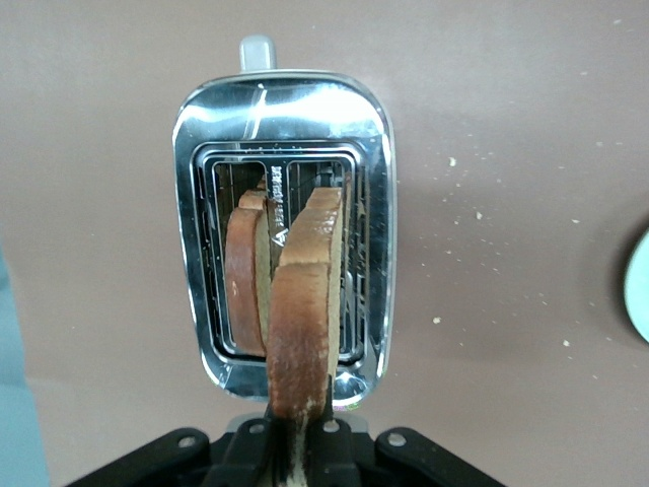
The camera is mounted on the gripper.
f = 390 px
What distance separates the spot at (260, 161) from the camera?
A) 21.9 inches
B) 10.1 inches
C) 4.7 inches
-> B) 10.1 inches
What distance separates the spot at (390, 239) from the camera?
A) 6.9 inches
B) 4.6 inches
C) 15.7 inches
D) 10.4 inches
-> D) 10.4 inches
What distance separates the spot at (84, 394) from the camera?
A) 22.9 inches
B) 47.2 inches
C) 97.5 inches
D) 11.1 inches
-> A) 22.9 inches
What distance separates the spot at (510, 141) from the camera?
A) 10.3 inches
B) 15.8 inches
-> B) 15.8 inches
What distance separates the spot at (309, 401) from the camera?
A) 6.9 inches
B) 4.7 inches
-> B) 4.7 inches
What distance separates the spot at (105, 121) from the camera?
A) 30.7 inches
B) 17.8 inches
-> B) 17.8 inches
